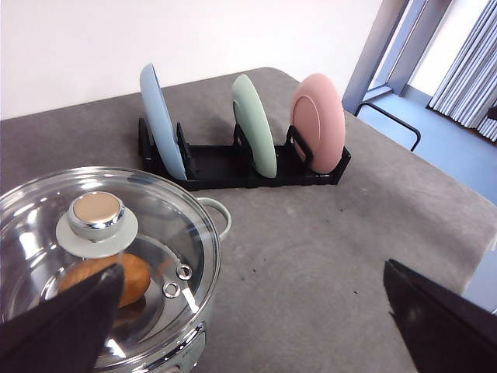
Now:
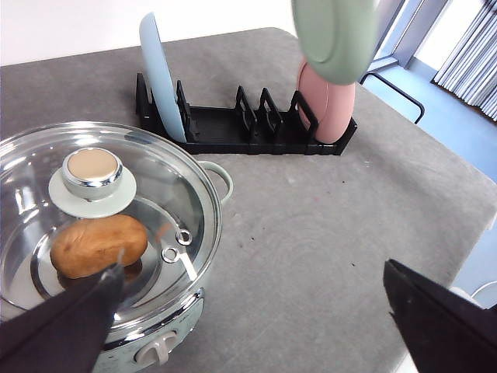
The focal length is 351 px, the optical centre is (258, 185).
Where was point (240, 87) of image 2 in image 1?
[237, 125]
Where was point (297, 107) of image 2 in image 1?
[292, 140]
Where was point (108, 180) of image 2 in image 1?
[111, 221]
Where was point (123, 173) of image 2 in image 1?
[126, 214]
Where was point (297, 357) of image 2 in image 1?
out of view
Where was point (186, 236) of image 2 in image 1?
[187, 271]
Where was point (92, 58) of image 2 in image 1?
[96, 106]
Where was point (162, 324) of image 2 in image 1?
[165, 359]
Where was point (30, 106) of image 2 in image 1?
[38, 154]
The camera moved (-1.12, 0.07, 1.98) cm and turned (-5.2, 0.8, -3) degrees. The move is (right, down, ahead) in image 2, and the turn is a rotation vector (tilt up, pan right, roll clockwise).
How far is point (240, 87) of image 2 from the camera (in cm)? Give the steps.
Same point in image 1: (237, 125)
Lens distortion: small
With the camera's turn undone = (237, 125) rotated by (5.2, -0.8, 3) degrees = (236, 90)
Parallax in x = 236 - 240 = -4 px, too small to triangulate
Estimated depth ≈ 69.6 cm
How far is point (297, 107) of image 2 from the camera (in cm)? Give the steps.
Same point in image 1: (292, 140)
Lens distortion: small
With the camera's turn undone = (292, 140) rotated by (5.2, -0.8, 3) degrees = (291, 109)
Parallax in x = 291 - 297 = -6 px, too small to triangulate
Estimated depth ≈ 75.1 cm
